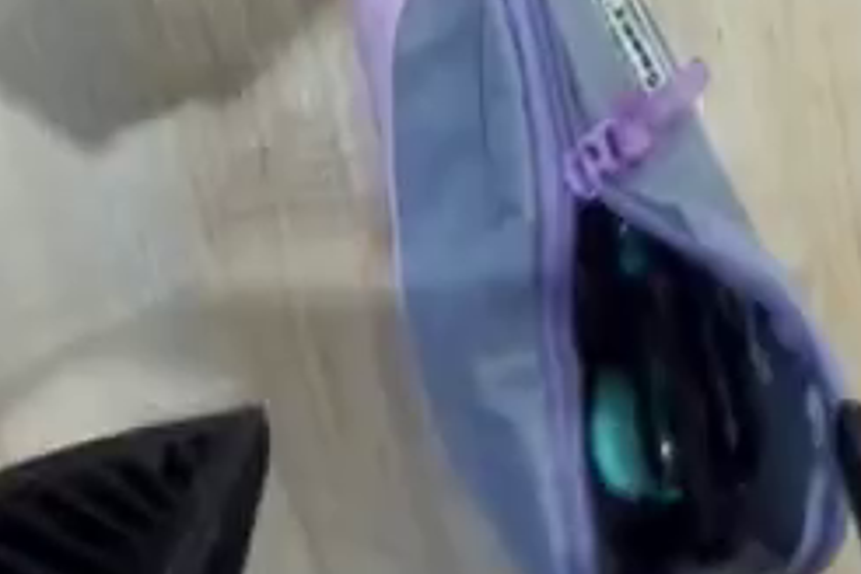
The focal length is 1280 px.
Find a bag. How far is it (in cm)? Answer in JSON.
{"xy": [628, 362], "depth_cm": 37.8}
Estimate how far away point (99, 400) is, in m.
0.38
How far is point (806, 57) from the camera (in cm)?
41.3
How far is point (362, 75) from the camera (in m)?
0.39
